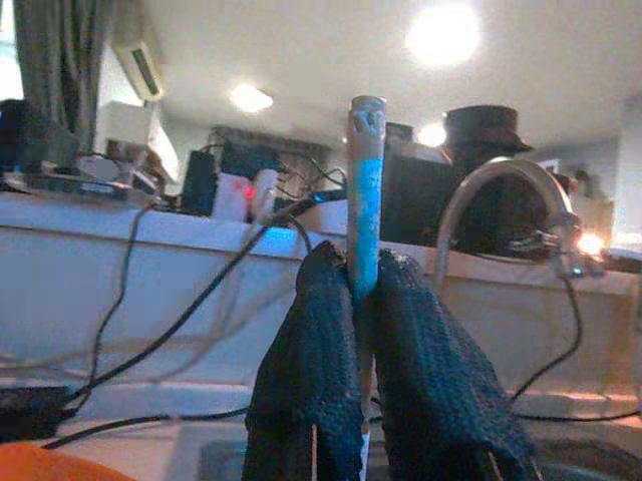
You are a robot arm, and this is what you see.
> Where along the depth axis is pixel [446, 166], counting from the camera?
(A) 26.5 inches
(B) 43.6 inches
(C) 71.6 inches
A
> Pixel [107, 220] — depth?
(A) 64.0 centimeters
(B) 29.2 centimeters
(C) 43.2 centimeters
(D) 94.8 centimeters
C
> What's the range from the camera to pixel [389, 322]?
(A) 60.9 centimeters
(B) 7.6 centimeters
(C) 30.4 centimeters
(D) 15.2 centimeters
B
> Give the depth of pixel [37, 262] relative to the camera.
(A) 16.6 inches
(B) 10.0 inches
A
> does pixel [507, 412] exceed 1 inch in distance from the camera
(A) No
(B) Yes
B
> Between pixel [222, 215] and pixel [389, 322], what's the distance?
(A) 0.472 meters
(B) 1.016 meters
A
